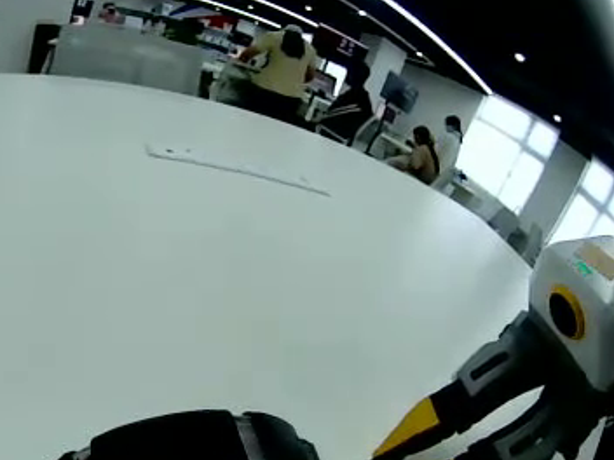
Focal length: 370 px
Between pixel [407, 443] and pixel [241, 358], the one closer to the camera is pixel [407, 443].
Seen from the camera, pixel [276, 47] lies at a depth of 286.2 cm.
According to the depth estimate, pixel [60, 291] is 18.6 cm from the camera.
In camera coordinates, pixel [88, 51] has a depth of 92.2 cm.
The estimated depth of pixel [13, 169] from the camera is 28.1 cm.
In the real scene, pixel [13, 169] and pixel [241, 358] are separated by 29.5 cm, point to point.
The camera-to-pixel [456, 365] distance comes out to 34.7 cm.
